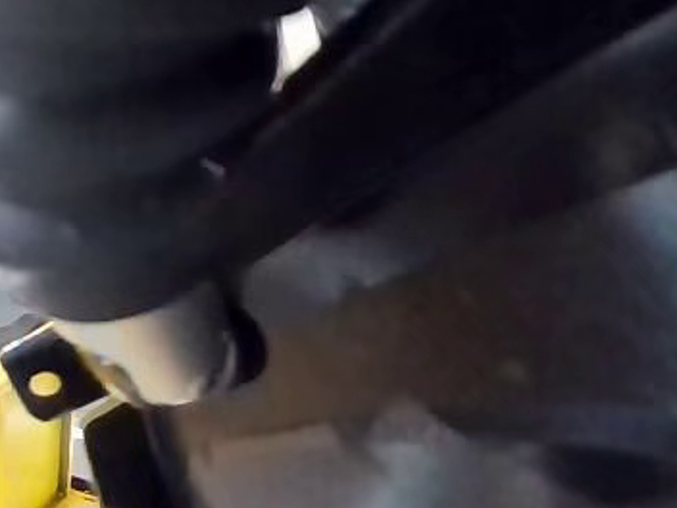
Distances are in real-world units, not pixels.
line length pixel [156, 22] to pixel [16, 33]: 1.3 cm.
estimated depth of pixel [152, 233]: 9.3 cm.
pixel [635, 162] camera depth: 8.5 cm.
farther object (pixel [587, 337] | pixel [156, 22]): Pixel [587, 337].
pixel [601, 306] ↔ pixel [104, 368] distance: 11.0 cm.
